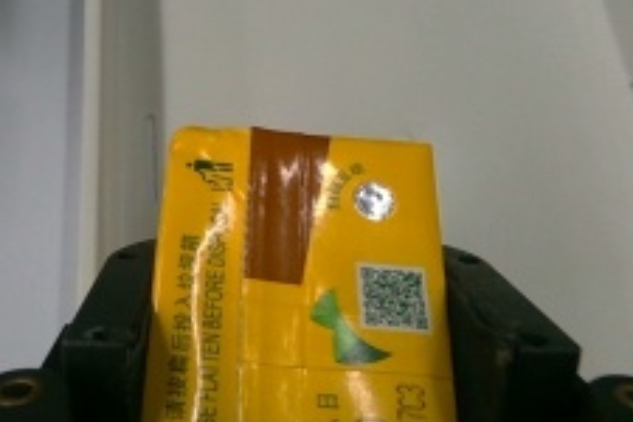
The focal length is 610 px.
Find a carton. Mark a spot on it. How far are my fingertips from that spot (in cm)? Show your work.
Where the fingertips would meet: at (278, 277), depth ~ 11.2 cm
Carton: at (296, 369), depth ~ 8.0 cm
Forward = object depth - fingertip depth = 8.0 - 11.2 = -3.2 cm
Right of the fingertips ~ 0.0 cm
Down from the fingertips ~ 1.0 cm
Distance = sqrt(forward**2 + right**2 + down**2) = sqrt((-3.2)**2 + 0.0**2 + 1.0**2) = 3.4 cm
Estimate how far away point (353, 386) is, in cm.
7.9
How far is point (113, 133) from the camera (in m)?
0.20
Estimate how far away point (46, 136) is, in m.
0.22
